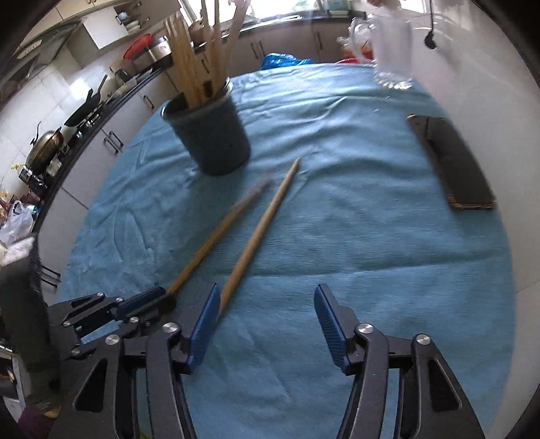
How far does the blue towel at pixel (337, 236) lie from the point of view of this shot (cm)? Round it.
Approx. 17 cm
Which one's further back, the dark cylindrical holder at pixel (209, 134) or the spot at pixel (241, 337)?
The dark cylindrical holder at pixel (209, 134)
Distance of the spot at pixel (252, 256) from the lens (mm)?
Approx. 184 mm
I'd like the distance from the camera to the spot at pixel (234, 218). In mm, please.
Approx. 209 mm
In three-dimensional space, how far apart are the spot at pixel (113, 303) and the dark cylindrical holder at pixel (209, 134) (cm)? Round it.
Approx. 19 cm
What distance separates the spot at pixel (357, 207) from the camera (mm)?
Approx. 178 mm
